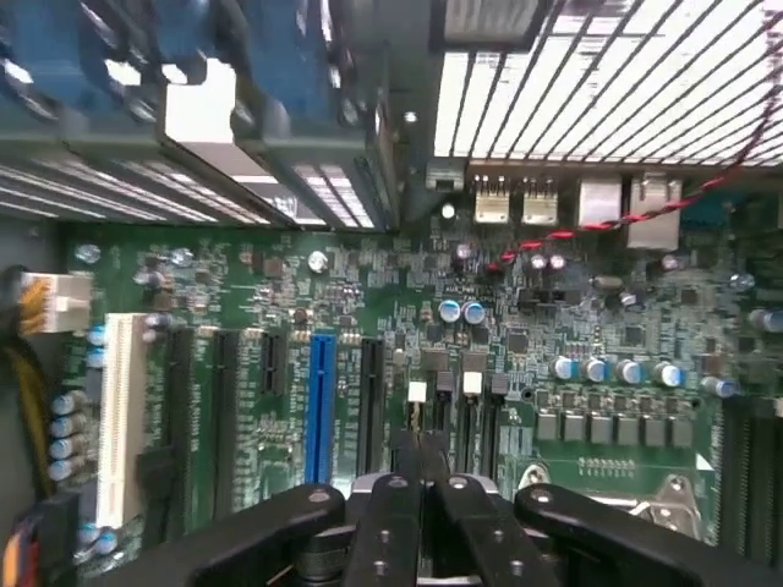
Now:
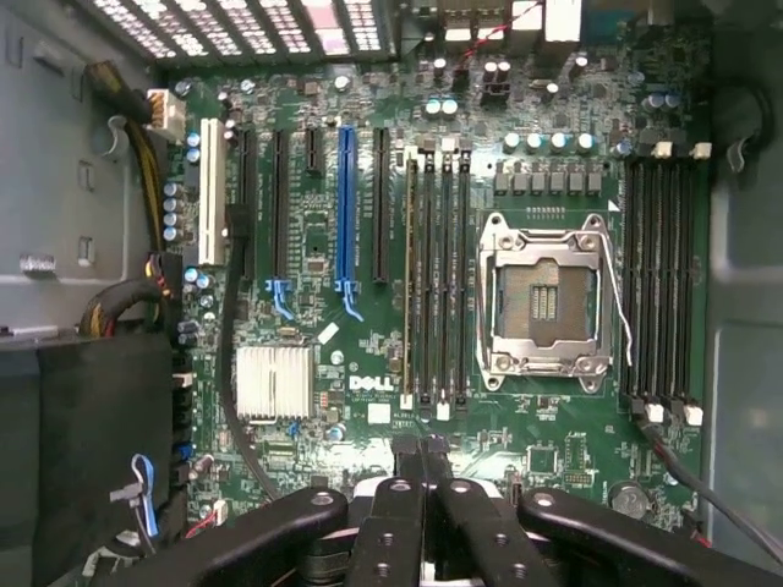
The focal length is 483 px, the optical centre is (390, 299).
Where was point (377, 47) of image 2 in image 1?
[370, 225]
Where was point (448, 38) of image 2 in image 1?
[477, 219]
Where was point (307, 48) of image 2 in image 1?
[267, 221]
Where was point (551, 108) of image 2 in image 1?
[619, 316]
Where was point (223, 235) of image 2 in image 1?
[136, 485]
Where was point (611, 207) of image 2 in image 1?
[700, 463]
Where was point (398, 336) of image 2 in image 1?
out of view
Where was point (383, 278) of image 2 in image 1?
hidden
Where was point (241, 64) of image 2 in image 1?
[174, 224]
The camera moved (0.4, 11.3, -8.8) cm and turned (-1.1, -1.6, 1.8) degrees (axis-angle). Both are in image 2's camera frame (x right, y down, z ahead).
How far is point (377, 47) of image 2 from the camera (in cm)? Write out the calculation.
In image 1: (370, 225)
Lens distortion: small
With the camera's turn undone = (370, 225) rotated by (1.1, 1.6, -1.8) degrees = (381, 216)
Shift in y = 216 - 47 = 169 px
Pixels from centre = 216 - 299 = -83 px
Depth = (focal length · move down - pixels from centre · move ahead) / shift = (483 · 11.3 - (-83) · (-8.8)) / 169 = (5457.9 - 730.4) / 169 = 4727.5 / 169 = 28.0 cm
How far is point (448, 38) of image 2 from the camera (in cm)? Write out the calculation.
In image 1: (477, 219)
Lens distortion: small
With the camera's turn undone = (477, 219) rotated by (1.1, 1.6, -1.8) degrees = (489, 206)
Shift in y = 206 - 38 = 168 px
Pixels from centre = 206 - 299 = -93 px
Depth = (focal length · move down - pixels from centre · move ahead) / shift = (483 · 11.3 - (-93) · (-8.8)) / 168 = (5457.9 - 818.4) / 168 = 4639.5 / 168 = 27.6 cm
